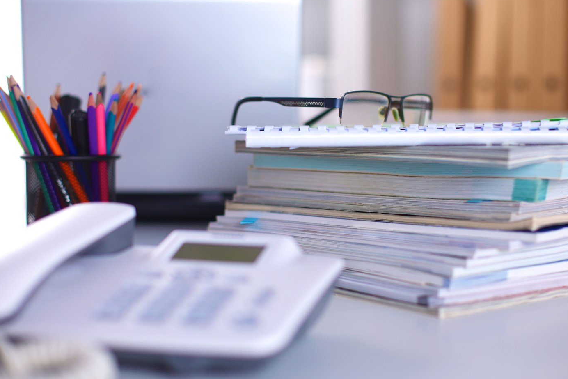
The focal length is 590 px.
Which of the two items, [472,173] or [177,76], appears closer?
[472,173]

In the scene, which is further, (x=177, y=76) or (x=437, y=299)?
(x=177, y=76)

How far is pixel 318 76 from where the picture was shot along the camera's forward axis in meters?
2.09

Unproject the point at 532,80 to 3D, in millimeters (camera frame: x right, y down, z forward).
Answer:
(736, -322, 1734)

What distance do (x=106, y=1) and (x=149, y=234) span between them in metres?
0.36

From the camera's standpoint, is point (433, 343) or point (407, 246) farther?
point (407, 246)

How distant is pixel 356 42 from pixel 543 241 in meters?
1.63

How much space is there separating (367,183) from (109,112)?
302 millimetres

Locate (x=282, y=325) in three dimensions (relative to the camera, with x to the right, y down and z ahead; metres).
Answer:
(0.00, 0.07, 0.31)

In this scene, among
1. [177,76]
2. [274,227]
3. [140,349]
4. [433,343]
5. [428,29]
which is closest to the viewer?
[140,349]

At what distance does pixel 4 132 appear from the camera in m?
2.12

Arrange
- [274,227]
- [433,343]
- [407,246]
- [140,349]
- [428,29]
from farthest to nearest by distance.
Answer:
[428,29], [274,227], [407,246], [433,343], [140,349]

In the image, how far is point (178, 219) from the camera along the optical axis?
948 mm

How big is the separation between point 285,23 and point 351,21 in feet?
3.95

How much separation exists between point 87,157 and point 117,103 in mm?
73

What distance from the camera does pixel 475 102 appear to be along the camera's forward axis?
5.99 feet

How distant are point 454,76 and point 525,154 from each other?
1.45m

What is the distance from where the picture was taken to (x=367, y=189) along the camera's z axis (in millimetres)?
580

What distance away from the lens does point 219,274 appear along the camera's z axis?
375 mm

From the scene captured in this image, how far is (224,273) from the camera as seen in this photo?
376 mm

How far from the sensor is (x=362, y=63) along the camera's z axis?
6.66 feet

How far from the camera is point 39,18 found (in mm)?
899

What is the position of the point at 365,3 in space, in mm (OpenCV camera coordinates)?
(280, -637, 2005)
